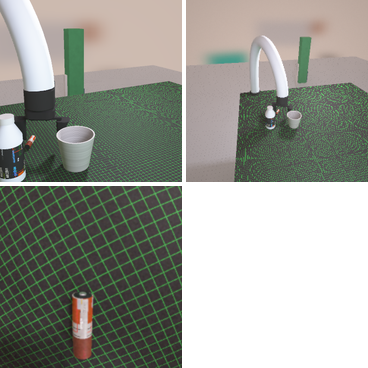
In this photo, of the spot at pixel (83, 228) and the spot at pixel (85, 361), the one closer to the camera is the spot at pixel (83, 228).
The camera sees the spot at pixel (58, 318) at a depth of 147 millimeters.
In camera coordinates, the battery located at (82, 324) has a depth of 129 millimeters.
